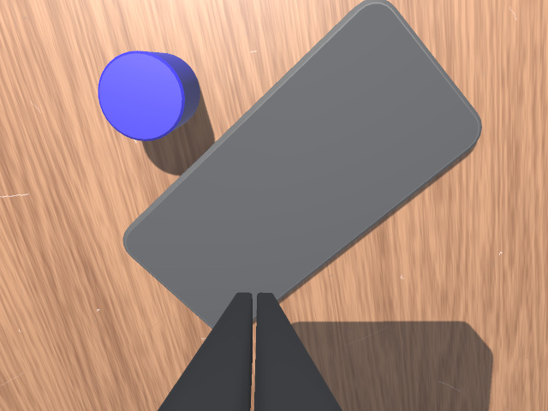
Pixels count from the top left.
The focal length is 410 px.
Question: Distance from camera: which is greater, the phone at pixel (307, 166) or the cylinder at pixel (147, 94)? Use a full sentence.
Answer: Measured from the camera, the farther of the phone at pixel (307, 166) and the cylinder at pixel (147, 94) is the phone.

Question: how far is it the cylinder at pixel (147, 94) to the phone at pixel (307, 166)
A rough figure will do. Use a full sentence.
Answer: The actual distance between the cylinder at pixel (147, 94) and the phone at pixel (307, 166) is close to 0.06 m.

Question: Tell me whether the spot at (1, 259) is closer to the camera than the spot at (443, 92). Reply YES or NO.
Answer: NO.

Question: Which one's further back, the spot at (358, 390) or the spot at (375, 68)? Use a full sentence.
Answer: Checking the spot at (358, 390) against the spot at (375, 68), the farther from the camera turns out to be the spot at (358, 390).

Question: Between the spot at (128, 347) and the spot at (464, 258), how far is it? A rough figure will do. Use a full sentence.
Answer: The distance from the spot at (464, 258) to the spot at (128, 347) is 0.16 m.

